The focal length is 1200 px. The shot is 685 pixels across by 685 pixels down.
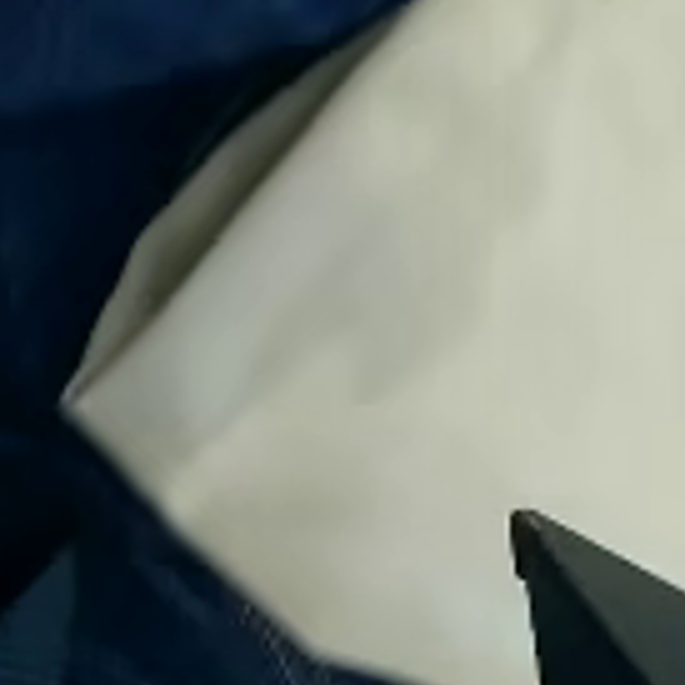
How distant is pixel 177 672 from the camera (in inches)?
7.17

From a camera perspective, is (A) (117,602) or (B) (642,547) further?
(B) (642,547)

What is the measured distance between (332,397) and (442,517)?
0.037 meters

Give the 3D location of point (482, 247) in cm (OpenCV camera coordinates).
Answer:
(2.3, -1.6, 20.1)

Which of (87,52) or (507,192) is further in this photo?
(507,192)

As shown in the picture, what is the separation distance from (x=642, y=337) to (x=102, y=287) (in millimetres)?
118

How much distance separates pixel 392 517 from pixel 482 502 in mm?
22

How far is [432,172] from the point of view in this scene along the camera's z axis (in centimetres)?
18.9

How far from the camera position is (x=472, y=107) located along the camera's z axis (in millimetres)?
191

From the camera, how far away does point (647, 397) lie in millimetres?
241

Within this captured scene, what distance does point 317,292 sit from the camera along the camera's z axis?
0.181 metres

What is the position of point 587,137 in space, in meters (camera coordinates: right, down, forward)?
(0.042, -0.035, 0.209)

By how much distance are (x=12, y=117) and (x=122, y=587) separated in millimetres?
70

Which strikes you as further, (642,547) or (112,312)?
(642,547)

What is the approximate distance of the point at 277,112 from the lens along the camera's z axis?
0.167 meters

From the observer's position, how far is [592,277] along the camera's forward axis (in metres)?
0.220

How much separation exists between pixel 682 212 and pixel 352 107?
85 millimetres

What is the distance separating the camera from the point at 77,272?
0.155m

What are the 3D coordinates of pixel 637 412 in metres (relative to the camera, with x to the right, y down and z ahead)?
(0.058, 0.014, 0.240)

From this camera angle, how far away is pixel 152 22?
5.76 inches
